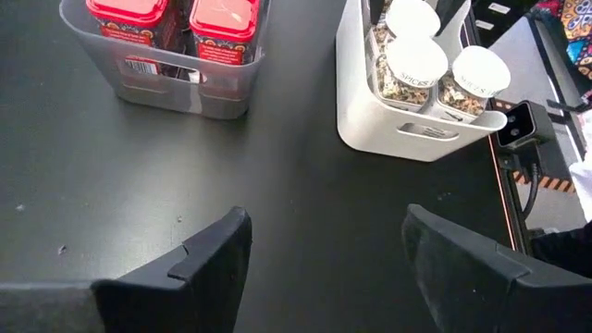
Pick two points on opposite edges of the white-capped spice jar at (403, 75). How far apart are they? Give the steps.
Actual span ~ 6.0 cm
Edges: (386, 104), (428, 37)
Apparent span = sqrt((428 - 386)**2 + (104 - 37)**2) = 79 px
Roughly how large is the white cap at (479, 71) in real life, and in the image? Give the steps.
Actual span ~ 4.4 cm
Edges: (458, 57), (505, 88)
Apparent span = sqrt((505 - 458)**2 + (88 - 57)**2) = 56 px
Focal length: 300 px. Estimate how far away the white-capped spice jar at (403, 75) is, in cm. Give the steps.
Depth = focal length * actual span / apparent span = 300 * 6.0 / 79 = 22.8 cm
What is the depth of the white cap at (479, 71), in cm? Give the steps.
Depth = focal length * actual span / apparent span = 300 * 4.4 / 56 = 23.6 cm
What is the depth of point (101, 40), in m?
0.197
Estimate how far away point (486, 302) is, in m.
0.065
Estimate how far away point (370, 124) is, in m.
0.261
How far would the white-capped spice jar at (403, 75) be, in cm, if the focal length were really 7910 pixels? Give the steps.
Depth = focal length * actual span / apparent span = 7910 * 6.0 / 79 = 600.8 cm
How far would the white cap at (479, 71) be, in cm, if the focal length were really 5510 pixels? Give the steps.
Depth = focal length * actual span / apparent span = 5510 * 4.4 / 56 = 432.9 cm
